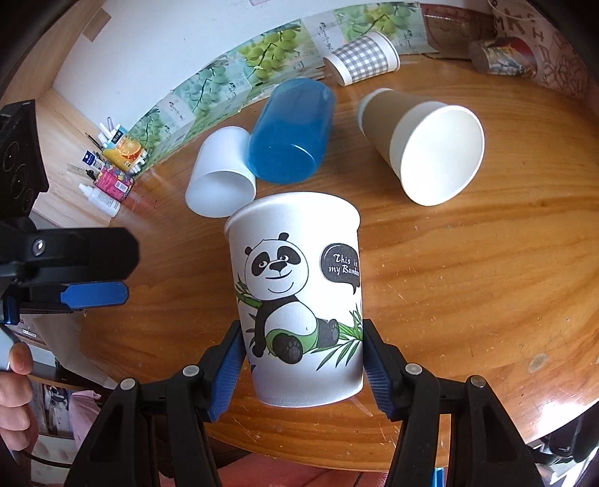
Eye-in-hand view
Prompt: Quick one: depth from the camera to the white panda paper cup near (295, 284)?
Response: I'd say 0.084 metres.

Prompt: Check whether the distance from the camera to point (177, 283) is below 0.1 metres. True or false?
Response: False

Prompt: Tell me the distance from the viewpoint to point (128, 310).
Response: Approximately 0.244 metres.

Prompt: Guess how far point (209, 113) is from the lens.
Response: About 0.385 metres.

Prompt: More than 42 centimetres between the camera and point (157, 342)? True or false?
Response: False

